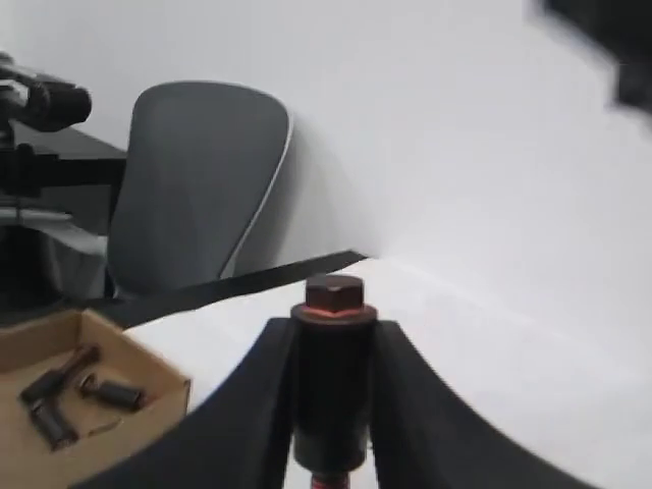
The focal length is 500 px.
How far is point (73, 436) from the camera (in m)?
0.37
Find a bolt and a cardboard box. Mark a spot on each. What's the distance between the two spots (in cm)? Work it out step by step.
Bolt: pixel (333, 295), depth ≈ 11.1 cm
Cardboard box: pixel (168, 391), depth ≈ 42.1 cm
Gap across the image ≈ 18.2 cm
Depth gap = 42.1 - 11.1 = 31.0 cm
Total distance = sqrt(gap across the image^2 + depth gap^2) = sqrt(18.2^2 + 31.0^2) = 35.9 cm
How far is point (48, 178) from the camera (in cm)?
119.9
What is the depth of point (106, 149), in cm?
139.9
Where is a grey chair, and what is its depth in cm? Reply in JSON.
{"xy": [199, 183], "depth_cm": 100.2}
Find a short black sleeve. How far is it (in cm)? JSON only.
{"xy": [328, 409], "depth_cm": 10.7}
